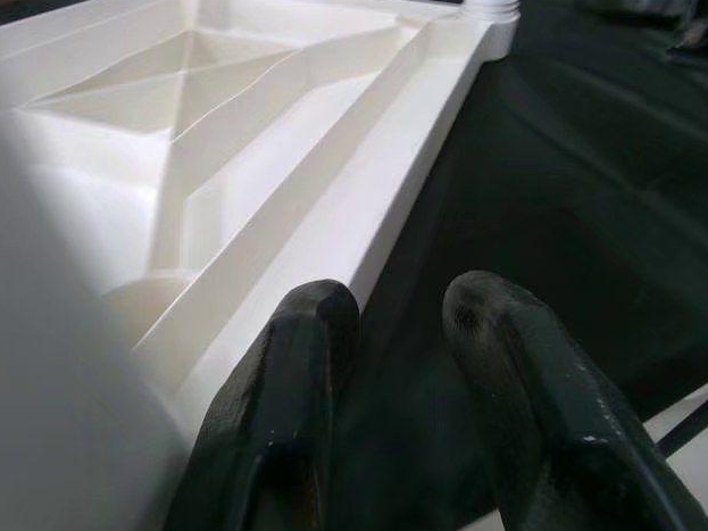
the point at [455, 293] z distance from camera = 9.4 cm
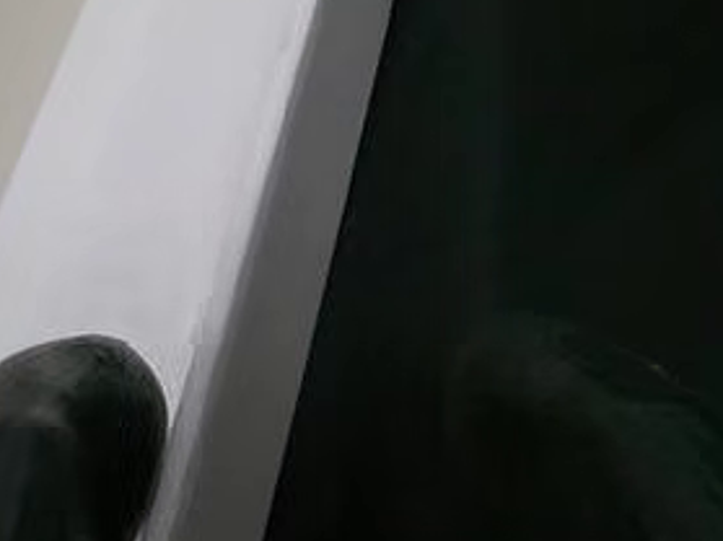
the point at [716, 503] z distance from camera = 6.9 cm
